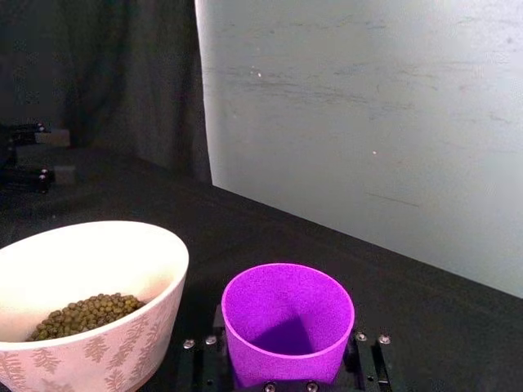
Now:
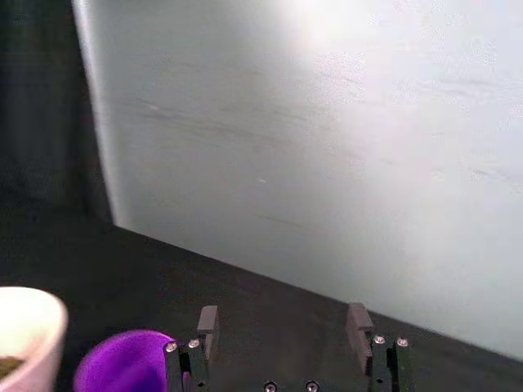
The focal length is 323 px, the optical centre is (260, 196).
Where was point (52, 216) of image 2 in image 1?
[164, 176]
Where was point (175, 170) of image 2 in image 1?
[277, 141]
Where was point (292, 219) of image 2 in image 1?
[407, 197]
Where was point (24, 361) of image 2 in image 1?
[147, 298]
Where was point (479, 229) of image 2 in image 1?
out of view
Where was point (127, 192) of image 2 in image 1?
[227, 164]
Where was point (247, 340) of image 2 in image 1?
[379, 316]
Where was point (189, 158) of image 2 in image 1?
[292, 128]
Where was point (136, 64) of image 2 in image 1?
[244, 30]
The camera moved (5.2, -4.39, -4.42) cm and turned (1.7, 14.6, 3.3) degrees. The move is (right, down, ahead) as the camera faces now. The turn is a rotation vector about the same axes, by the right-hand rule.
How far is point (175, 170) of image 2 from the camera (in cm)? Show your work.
Match in image 1: (277, 141)
Lens distortion: small
Without the rotation = (277, 141) rotated by (-1.7, -14.6, -3.3) degrees = (191, 151)
Disparity in y = 151 − 170 = -19 px
Pixels from centre = 151 − 196 = -45 px
Depth = (focal length × move down − pixels from centre × move ahead) / disparity = (323 × (-4.39) − (-45) × (-4.42)) / (-19) = (-1417.97 − 198.9) / (-19) = -1616.87 / (-19) = 85.1 cm
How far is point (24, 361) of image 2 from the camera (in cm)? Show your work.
Match in image 1: (147, 298)
Lens distortion: small
Without the rotation = (147, 298) rotated by (-1.7, -14.6, -3.3) degrees = (49, 333)
Disparity in y = 333 − 361 = -28 px
Pixels from centre = 333 − 196 = 137 px
Depth = (focal length × move down − pixels from centre × move ahead) / disparity = (323 × (-4.39) − 137 × (-4.42)) / (-28) = (-1417.97 − (-605.54)) / (-28) = -812.43 / (-28) = 29.0 cm
